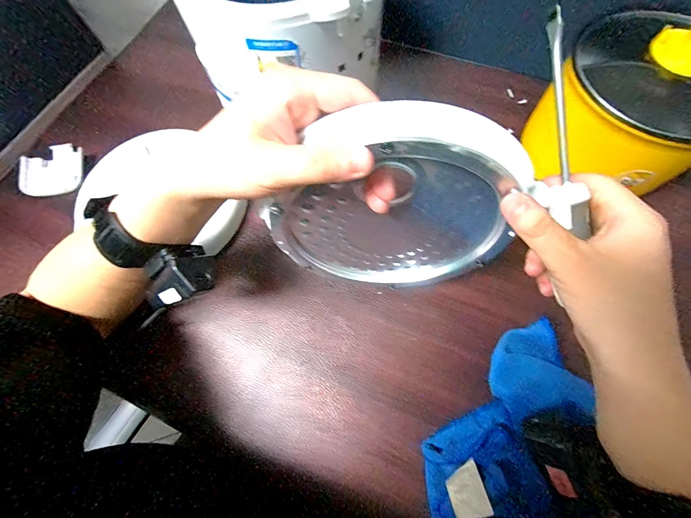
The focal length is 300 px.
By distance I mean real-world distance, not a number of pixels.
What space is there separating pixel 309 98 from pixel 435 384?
0.939 ft

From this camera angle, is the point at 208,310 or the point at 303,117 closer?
the point at 303,117

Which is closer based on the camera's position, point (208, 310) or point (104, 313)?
point (104, 313)

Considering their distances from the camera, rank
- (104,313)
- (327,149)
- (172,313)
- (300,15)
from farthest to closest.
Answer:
1. (172,313)
2. (104,313)
3. (300,15)
4. (327,149)

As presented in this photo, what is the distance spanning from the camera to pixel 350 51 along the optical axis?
29.3 centimetres

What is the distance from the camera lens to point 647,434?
0.584ft

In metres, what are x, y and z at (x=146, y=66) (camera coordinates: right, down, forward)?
(-0.351, -0.339, 0.528)

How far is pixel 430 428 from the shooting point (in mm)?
293

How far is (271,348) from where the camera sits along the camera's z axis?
1.063 feet

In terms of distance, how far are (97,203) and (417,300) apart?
296 mm

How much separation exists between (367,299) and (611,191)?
0.739 feet

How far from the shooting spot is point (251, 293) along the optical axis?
0.35 meters

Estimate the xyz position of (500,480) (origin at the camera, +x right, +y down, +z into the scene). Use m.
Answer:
(0.132, 0.188, 0.254)

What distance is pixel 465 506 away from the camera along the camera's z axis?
24.1 centimetres

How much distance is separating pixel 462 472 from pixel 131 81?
28.62 inches

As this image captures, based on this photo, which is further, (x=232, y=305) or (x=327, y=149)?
(x=232, y=305)

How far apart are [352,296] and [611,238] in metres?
0.23

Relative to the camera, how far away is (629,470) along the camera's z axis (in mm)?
180

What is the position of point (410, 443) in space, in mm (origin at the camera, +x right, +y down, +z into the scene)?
(63, 178, 289)

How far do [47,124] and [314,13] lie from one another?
450 millimetres

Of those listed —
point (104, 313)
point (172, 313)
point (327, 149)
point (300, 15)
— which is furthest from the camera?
point (172, 313)

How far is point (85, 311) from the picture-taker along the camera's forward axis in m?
0.27

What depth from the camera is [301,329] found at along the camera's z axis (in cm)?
33.0
